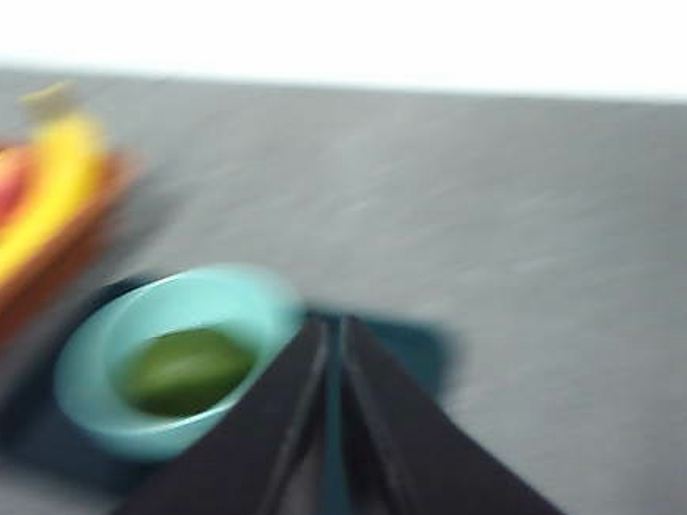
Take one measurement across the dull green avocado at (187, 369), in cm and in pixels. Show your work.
Real size ≈ 6.5 cm
Edges: (134, 408), (231, 338)
Size in the image = √((231 - 134)² + (408 - 338)²) = 120 px
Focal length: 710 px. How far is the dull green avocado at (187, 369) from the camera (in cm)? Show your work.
Depth = focal length × real size / size in the image = 710 × 6.5 / 120 = 38.5 cm
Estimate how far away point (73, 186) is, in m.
0.56
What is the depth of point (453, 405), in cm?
42.3
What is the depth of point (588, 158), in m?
0.63
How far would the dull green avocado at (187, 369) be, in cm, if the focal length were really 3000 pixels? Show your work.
Depth = focal length × real size / size in the image = 3000 × 6.5 / 120 = 162.5 cm
